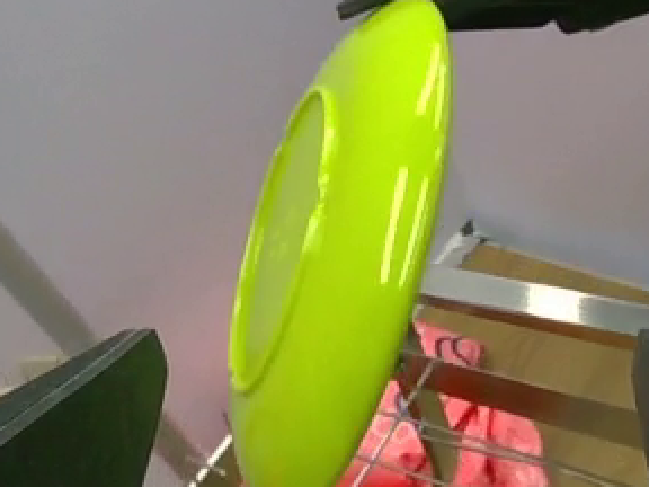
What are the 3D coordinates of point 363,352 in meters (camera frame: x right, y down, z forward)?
(0.009, 0.023, 0.184)

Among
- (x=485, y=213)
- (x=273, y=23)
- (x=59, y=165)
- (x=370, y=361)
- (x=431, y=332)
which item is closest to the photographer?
(x=370, y=361)

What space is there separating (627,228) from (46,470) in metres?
0.909

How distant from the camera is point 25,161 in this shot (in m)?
0.689

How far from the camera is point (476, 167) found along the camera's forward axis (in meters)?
1.046

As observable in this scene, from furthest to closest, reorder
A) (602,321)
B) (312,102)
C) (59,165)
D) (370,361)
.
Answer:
(59,165), (602,321), (312,102), (370,361)

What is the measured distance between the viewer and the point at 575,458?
798mm

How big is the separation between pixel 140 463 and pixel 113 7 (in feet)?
2.034

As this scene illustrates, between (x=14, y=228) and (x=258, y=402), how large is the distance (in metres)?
0.523

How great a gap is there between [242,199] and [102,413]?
728 mm

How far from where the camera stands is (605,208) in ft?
3.093

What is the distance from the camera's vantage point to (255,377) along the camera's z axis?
225 mm

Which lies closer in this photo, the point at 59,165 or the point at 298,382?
the point at 298,382

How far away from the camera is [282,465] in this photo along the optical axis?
0.209 metres

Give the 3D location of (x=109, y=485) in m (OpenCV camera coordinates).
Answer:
(-0.030, 0.034, 0.128)

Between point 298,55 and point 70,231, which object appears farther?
point 298,55

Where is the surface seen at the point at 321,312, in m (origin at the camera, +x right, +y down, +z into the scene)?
(0.000, 0.015, 0.196)

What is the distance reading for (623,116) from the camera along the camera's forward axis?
84.5cm

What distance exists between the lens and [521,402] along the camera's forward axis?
16.77 inches

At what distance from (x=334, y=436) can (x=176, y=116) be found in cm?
61.4

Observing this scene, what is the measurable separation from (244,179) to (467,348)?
0.280 m

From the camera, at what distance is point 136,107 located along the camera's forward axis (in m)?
0.742

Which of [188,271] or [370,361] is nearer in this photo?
[370,361]
